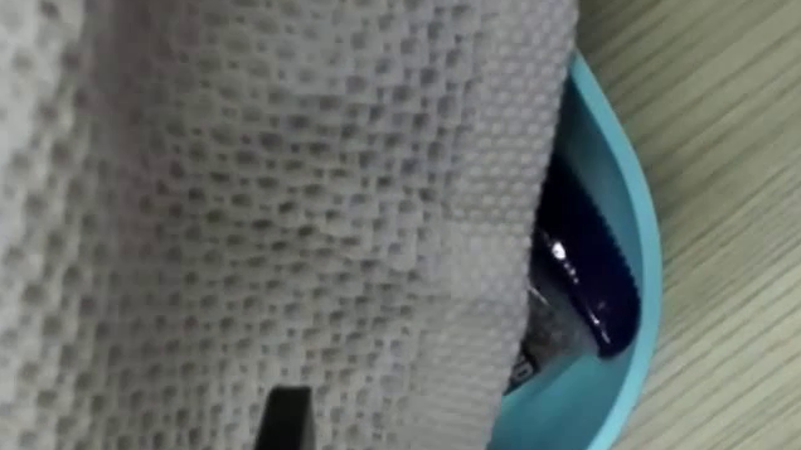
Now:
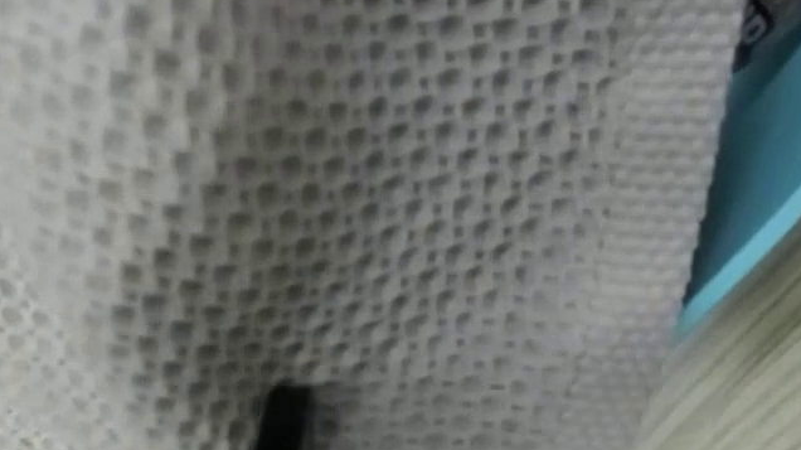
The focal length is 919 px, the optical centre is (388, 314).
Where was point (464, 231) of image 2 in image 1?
out of view
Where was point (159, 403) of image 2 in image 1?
out of view
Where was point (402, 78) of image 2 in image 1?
[239, 389]
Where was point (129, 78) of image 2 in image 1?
[13, 402]
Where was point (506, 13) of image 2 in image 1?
[329, 350]
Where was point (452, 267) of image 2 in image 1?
out of view
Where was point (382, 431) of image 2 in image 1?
out of view
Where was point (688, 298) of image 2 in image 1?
out of view
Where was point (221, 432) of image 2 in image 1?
out of view
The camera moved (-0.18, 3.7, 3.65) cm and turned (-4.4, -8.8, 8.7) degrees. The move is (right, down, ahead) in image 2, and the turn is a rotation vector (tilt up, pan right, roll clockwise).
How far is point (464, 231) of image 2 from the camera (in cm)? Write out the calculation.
Same point in image 1: out of view, so can't triangulate
Estimated depth ≈ 14.8 cm
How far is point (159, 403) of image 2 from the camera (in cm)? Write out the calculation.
Same point in image 1: out of view, so can't triangulate
Estimated depth ≈ 14.2 cm
